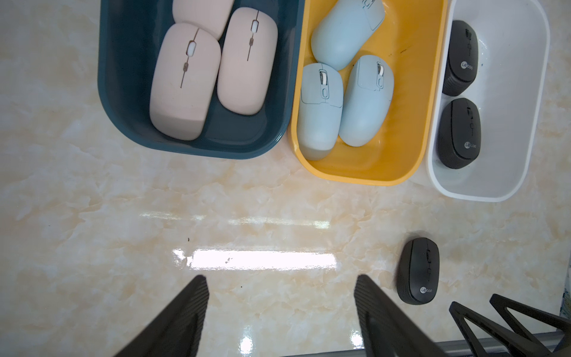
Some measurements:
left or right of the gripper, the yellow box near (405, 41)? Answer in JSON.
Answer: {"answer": "right"}
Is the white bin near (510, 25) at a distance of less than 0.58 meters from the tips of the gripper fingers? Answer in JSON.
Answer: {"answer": true}
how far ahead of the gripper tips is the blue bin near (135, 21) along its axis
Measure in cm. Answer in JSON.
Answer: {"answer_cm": 17.4}
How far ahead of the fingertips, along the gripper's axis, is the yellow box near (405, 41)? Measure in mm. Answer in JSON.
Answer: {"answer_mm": 252}
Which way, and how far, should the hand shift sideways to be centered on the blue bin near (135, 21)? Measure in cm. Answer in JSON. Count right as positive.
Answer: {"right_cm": -14.3}
